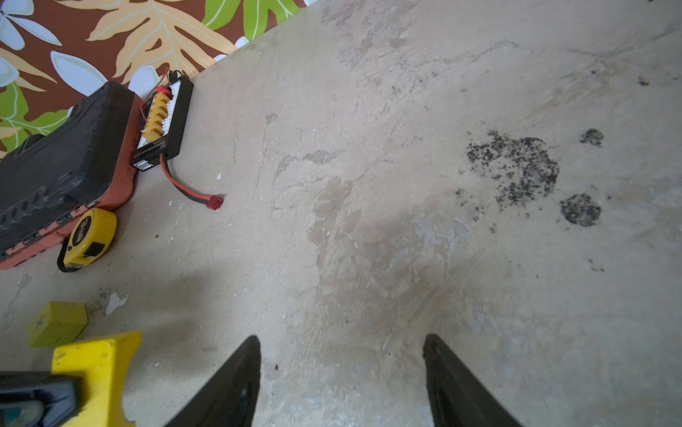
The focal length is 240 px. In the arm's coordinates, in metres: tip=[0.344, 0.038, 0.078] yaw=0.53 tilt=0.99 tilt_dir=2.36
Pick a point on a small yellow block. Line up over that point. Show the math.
Small yellow block: pixel (60, 322)
Spot straight below the gripper: (377, 348)
Offset right in the picture ≈ -0.311 m
Offset up in the picture ≈ 0.021 m
Picture right, in the arm's axes = (cos(yaw), sin(yaw)) = (cos(0.53), sin(0.53)) = (0.863, 0.506)
Picture up, in the arm's axes = (-sin(yaw), cos(yaw)) = (-0.506, 0.863)
Move = offset right × picture right + offset up × picture up = -0.311 × (0.863, 0.506) + 0.021 × (-0.506, 0.863) = (-0.279, -0.139) m
Target = tip + move = (0.344, 0.038) + (-0.279, -0.139) = (0.065, -0.101) m
Distance to move = √((-0.279)² + (-0.139)²) = 0.312 m
Lined up already (within 0.02 m)? 0.312 ≥ 0.02, so no
